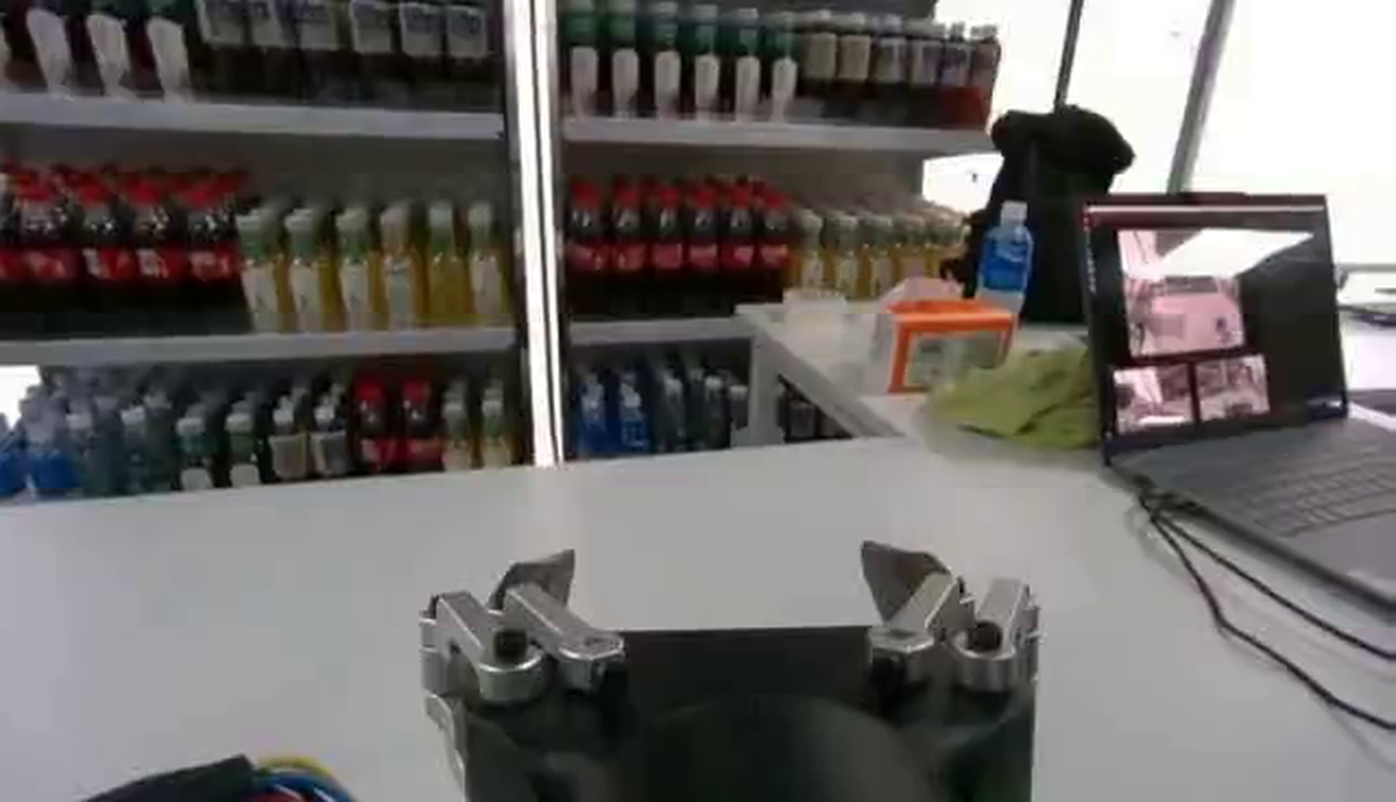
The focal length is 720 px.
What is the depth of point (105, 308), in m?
1.16
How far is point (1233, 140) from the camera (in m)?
2.31
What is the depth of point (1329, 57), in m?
2.29
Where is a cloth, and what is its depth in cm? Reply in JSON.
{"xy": [1026, 402], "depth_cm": 70.3}
